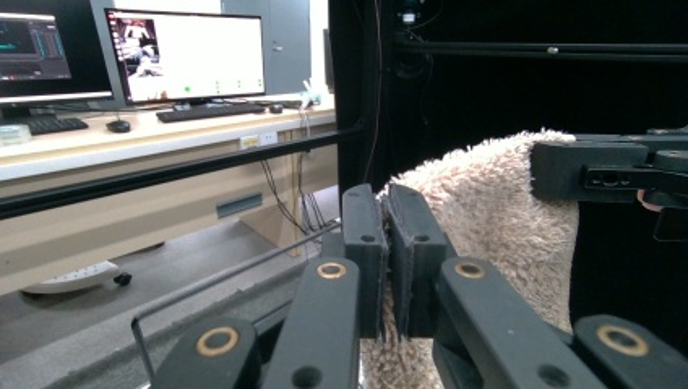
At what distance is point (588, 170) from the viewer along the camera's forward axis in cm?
13.9

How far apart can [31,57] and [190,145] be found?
609mm

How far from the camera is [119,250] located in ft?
4.069

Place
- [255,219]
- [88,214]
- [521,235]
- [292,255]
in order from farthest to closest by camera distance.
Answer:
1. [255,219]
2. [292,255]
3. [88,214]
4. [521,235]

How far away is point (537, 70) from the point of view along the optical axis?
3.601 ft

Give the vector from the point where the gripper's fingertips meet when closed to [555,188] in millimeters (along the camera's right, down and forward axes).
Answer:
(78, -10, 32)

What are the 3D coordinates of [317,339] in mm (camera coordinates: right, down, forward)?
(-4, 22, 53)

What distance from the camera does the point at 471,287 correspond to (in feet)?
0.213

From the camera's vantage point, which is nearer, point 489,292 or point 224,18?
point 489,292

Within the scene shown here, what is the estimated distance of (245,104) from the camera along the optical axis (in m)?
1.648

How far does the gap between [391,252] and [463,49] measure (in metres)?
1.228

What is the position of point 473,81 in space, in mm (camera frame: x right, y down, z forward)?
(467, -411, 1276)

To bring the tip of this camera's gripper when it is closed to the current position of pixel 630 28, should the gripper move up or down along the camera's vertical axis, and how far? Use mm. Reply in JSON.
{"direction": "up", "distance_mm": 432}

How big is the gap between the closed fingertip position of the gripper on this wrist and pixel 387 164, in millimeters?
1428

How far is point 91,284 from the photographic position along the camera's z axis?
58.73 inches

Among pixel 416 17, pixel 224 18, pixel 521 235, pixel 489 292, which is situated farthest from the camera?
pixel 224 18

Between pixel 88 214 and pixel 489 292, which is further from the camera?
pixel 88 214

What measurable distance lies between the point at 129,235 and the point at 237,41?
973 millimetres

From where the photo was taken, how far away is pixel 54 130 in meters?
1.173

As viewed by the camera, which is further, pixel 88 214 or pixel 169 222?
pixel 169 222

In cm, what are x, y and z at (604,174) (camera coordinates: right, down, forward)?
(10.3, -0.8, 13.9)

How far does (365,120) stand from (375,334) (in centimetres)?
138.7

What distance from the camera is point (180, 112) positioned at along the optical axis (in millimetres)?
1433

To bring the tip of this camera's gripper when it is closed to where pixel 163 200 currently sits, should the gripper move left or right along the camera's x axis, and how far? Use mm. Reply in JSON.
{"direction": "left", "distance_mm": 679}

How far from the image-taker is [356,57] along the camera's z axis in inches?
52.14

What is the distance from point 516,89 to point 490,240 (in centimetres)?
118.5

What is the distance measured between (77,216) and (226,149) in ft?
1.728
